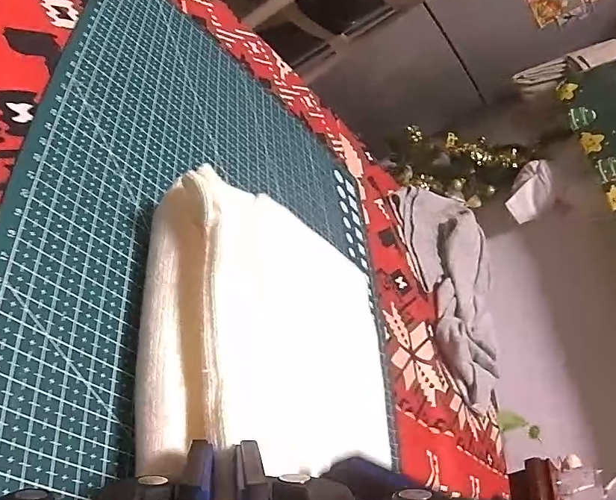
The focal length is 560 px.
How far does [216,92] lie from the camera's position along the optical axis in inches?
14.15

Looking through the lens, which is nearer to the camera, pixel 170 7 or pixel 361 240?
pixel 170 7

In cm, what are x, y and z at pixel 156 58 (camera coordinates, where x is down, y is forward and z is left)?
(-11.6, 31.0, 8.6)

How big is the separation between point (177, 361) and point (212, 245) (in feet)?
0.146

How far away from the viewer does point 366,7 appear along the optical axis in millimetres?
1106

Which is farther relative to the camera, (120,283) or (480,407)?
(480,407)

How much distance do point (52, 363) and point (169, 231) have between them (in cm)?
7.1

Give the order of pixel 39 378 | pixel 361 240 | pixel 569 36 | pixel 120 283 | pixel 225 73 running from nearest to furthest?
pixel 39 378
pixel 120 283
pixel 225 73
pixel 361 240
pixel 569 36

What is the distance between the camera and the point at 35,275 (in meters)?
0.172

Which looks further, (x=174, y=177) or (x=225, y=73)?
(x=225, y=73)

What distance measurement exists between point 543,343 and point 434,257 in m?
0.918

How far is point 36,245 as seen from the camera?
17.9cm

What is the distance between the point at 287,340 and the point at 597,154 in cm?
141.4

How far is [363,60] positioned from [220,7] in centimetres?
127.9

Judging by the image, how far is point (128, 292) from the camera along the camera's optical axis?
0.210m

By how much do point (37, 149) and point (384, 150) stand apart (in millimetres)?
1687

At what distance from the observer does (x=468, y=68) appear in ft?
5.507

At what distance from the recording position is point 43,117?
208 millimetres

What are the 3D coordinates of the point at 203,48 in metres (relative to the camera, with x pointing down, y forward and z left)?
(-0.145, 0.375, 0.070)

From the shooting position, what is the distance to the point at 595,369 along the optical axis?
1230 millimetres

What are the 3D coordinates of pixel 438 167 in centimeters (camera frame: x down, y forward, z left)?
(-25.8, 166.9, -40.3)

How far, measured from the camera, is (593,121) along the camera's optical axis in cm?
137.2

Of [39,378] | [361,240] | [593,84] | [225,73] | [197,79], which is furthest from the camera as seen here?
[593,84]
